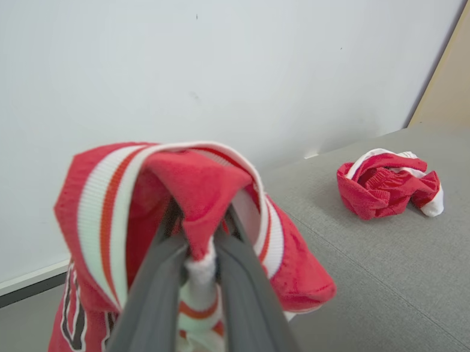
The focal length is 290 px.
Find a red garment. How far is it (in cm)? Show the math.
Pixel: (383, 180)
Endpoints: (338, 186), (438, 180)
Size in the image = sqrt((438 - 338)^2 + (186 - 180)^2) = 100 px
True size: about 17.4 cm
Depth = focal length * true size / size in the image = 290 * 17.4 / 100 = 50.5 cm
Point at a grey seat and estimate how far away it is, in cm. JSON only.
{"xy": [452, 306], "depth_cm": 37.2}
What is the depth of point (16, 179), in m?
0.530
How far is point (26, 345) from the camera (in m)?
0.579
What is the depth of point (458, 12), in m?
1.287
